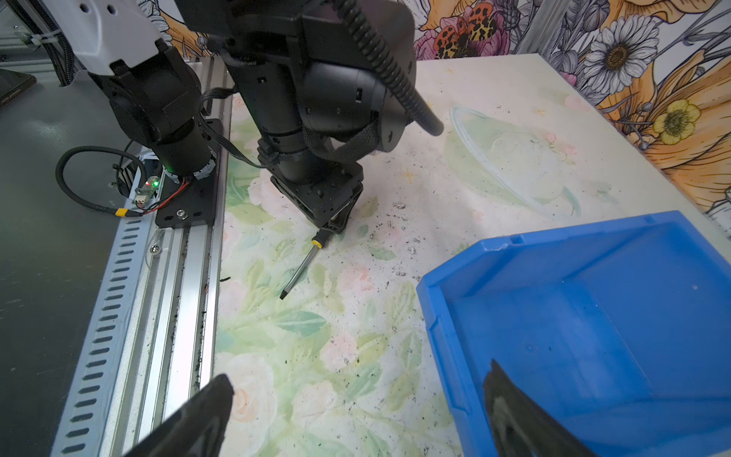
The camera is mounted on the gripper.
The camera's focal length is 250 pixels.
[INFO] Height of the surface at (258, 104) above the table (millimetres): 184
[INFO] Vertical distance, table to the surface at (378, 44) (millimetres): 232
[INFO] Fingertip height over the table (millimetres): 185
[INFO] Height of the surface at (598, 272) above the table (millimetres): 29
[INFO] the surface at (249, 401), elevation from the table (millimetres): 0
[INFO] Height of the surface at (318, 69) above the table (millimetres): 213
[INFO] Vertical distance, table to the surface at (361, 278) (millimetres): 0
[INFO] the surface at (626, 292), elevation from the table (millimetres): 41
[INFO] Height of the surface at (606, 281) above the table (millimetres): 29
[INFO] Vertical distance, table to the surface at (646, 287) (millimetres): 60
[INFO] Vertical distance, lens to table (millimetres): 291
